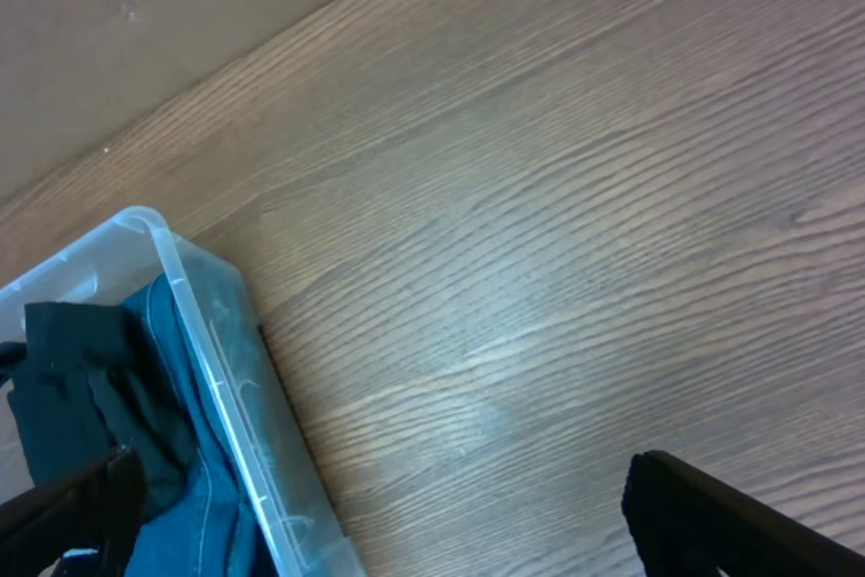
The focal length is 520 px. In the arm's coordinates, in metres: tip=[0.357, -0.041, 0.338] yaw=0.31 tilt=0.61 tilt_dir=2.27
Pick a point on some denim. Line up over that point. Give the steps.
Denim: pixel (202, 539)
Spot straight below the gripper: (494, 380)
Error right in the picture ≈ -0.223 m
Error up in the picture ≈ -0.124 m
Picture right, in the arm's axes = (cos(yaw), sin(yaw)) = (cos(0.31), sin(0.31)) = (0.952, 0.305)
Picture up, in the arm's axes = (-sin(yaw), cos(yaw)) = (-0.305, 0.952)
Move = error right × picture right + error up × picture up = -0.223 × (0.952, 0.305) + (-0.124) × (-0.305, 0.952) = (-0.174, -0.186) m
New position = tip + move = (0.357, -0.041) + (-0.174, -0.186) = (0.183, -0.227) m
Length of the move = √((-0.174)² + (-0.186)²) = 0.255 m
Already lined up (within 0.02 m)? 0.255 ≥ 0.02, so no
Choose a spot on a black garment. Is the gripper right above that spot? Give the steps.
Black garment: pixel (92, 399)
Spot straight below the gripper: (494, 380)
Error right in the picture ≈ -0.299 m
Error up in the picture ≈ -0.015 m
Picture right, in the arm's axes = (cos(yaw), sin(yaw)) = (cos(0.31), sin(0.31)) = (0.952, 0.305)
Picture up, in the arm's axes = (-sin(yaw), cos(yaw)) = (-0.305, 0.952)
Move = error right × picture right + error up × picture up = -0.299 × (0.952, 0.305) + (-0.015) × (-0.305, 0.952) = (-0.280, -0.105) m
New position = tip + move = (0.357, -0.041) + (-0.280, -0.105) = (0.077, -0.146) m
Length of the move = √((-0.280)² + (-0.105)²) = 0.299 m
Lined up (within 0.02 m)? 0.299 ≥ 0.02, so no
